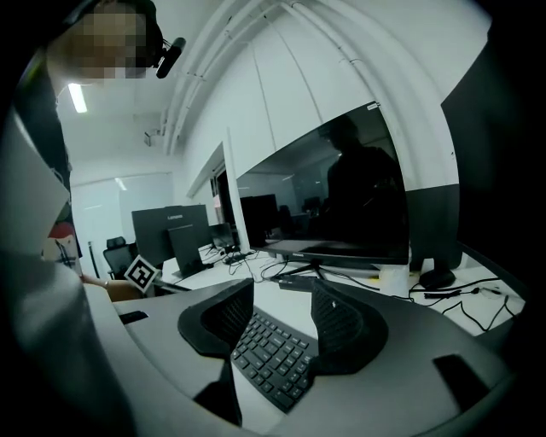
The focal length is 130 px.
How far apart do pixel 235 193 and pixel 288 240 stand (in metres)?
0.77

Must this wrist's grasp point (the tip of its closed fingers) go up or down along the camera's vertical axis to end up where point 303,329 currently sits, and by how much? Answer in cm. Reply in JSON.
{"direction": "down", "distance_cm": 20.3}

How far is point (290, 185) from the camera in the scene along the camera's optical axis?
15.52 inches

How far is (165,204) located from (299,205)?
3.18m

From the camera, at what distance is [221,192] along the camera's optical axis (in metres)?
1.76

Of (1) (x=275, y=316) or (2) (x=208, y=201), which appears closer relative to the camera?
(1) (x=275, y=316)

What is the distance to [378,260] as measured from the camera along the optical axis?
0.820 ft

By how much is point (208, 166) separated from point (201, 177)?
1.292ft

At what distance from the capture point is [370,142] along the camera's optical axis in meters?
0.22

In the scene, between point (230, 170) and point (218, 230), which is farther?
point (218, 230)

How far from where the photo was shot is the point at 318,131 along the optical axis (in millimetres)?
293

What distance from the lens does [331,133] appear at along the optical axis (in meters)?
0.27

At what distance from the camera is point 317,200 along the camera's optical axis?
0.34 metres

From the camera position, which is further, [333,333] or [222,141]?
[222,141]

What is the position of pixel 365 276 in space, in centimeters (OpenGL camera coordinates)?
(27.9, -19.3, -35.0)

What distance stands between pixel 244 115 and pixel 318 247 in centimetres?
108.6

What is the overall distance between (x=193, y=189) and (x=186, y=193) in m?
0.45

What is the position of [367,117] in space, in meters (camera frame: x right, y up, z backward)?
(0.192, 0.219, -0.206)

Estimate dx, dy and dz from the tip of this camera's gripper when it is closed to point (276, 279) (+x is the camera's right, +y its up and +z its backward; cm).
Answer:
(-0.2, -18.6, -36.1)

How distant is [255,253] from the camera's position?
855 millimetres

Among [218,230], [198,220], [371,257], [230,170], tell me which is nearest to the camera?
[371,257]

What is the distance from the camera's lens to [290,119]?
60.2cm

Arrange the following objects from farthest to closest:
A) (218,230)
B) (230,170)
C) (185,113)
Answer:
(185,113), (218,230), (230,170)

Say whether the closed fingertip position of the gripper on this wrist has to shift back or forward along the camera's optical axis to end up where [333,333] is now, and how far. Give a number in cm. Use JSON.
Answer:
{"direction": "back", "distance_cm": 4.2}

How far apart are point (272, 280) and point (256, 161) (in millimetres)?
734

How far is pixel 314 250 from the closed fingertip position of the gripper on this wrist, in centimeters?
29.6

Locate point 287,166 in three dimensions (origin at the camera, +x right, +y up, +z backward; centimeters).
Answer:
(2.7, 15.8, -38.6)
